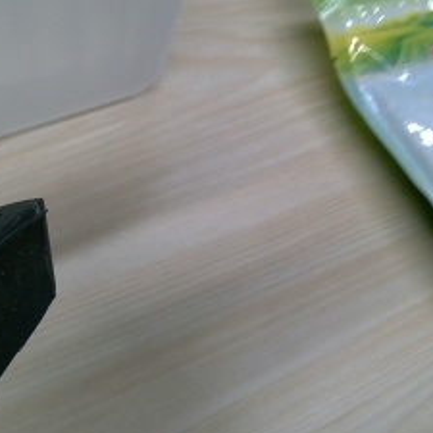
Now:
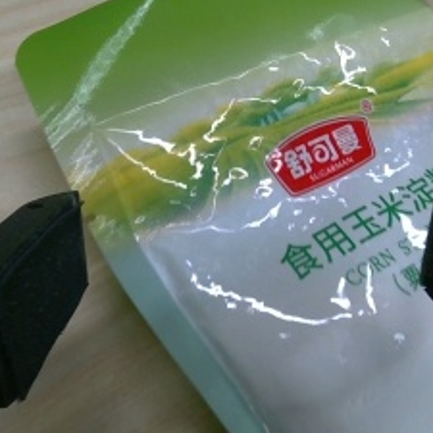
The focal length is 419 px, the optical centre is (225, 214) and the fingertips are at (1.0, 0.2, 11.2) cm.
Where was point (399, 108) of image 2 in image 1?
out of view
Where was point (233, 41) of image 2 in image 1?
out of view
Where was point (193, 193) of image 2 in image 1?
[388, 60]
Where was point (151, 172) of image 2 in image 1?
[367, 41]
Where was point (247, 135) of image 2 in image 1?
[421, 32]
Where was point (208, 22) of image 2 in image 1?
out of view
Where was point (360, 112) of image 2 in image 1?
out of view
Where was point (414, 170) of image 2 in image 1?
out of view
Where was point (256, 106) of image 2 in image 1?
[428, 16]
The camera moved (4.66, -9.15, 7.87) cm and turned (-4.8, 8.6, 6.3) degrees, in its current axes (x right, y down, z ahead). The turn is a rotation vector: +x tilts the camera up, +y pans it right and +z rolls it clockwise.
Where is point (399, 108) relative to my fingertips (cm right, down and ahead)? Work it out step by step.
Match in image 1: out of view, so can't triangulate
Depth ≈ 14.4 cm
Right of the camera = (x − centre x) × depth ÷ focal length = (399 − 225) × 14.4 ÷ 419 = 6.0 cm
Down from the camera = (y − centre y) × depth ÷ focal length = (108 − 214) × 14.4 ÷ 419 = -3.6 cm
From the fingertips = (right, down, depth) − fingertips = (6.0, -3.6, 14.4) − (1.0, 0.2, 11.2) = (5.0, -3.8, 3.2) cm
Would closing now pinch that exact spot? no
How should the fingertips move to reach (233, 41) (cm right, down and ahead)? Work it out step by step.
Match in image 1: out of view, so can't triangulate
Depth ≈ 13.5 cm
Right of the camera = (x − centre x) × depth ÷ focal length = (233 − 225) × 13.5 ÷ 419 = 0.3 cm
Down from the camera = (y − centre y) × depth ÷ focal length = (41 − 214) × 13.5 ÷ 419 = -5.6 cm
From the fingertips = (right, down, depth) − fingertips = (0.3, -5.6, 13.5) − (1.0, 0.2, 11.2) = (-0.7, -5.8, 2.3) cm
Would closing now pinch that exact spot? no
